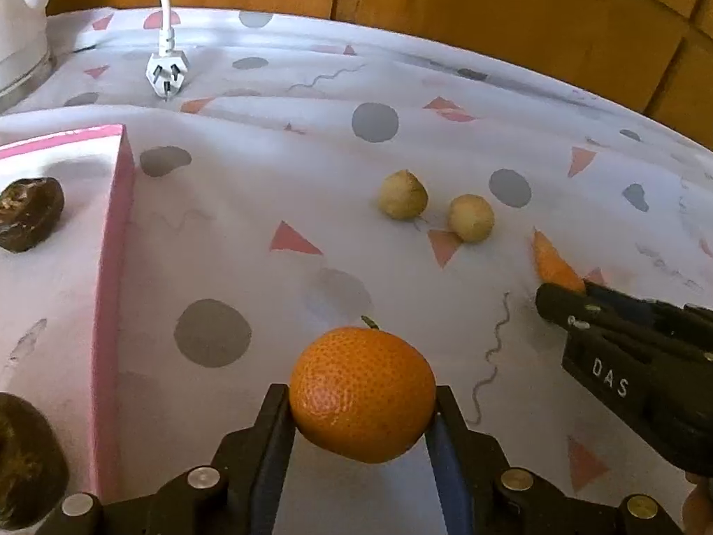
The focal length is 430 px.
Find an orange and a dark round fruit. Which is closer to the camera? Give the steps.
Orange: at (363, 389), depth ≈ 10.4 cm
Dark round fruit: at (25, 213), depth ≈ 15.2 cm
Comparison: 10.4 < 15.2
Closer to the camera: orange
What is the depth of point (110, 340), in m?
0.134
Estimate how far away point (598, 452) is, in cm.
15.9
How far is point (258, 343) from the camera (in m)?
0.162
